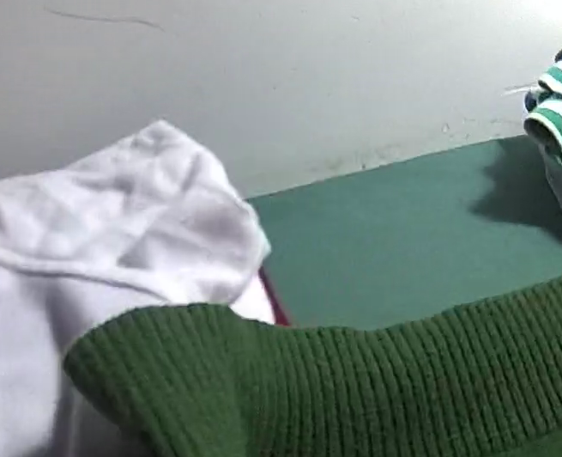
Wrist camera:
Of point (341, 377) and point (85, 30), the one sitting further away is point (85, 30).
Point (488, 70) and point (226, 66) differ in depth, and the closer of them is point (226, 66).
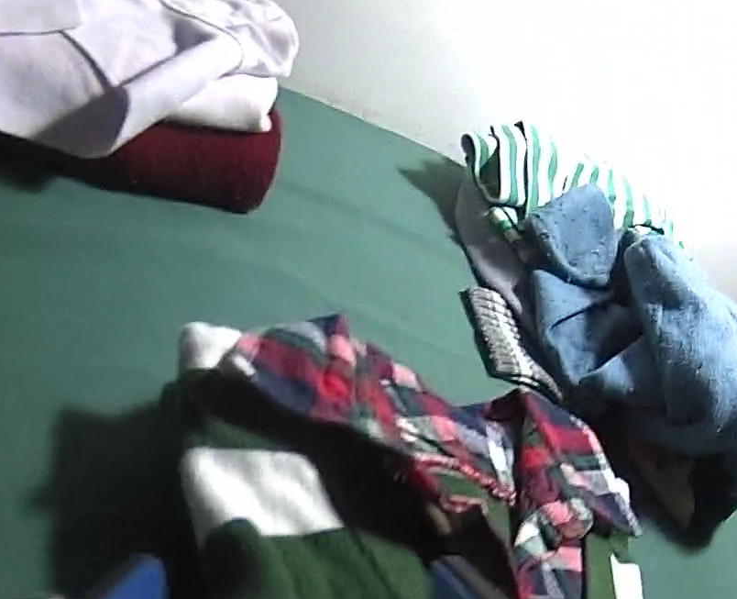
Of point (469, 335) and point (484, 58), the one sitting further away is point (484, 58).
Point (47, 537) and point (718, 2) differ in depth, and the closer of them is point (47, 537).
